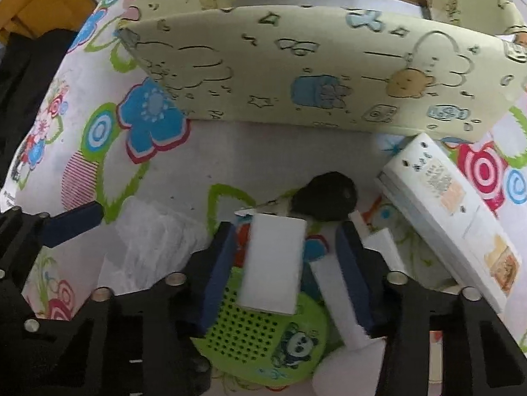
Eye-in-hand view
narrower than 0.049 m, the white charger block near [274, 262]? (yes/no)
yes
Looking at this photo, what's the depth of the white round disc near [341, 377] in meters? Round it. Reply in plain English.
That's 0.11 m.
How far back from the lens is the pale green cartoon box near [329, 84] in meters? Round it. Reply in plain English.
The camera is 0.11 m from the pale green cartoon box near [329, 84].
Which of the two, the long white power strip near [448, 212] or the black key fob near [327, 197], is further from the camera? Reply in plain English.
The farther one is the black key fob.
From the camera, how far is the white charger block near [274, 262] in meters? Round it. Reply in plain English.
Depth: 0.11 m.
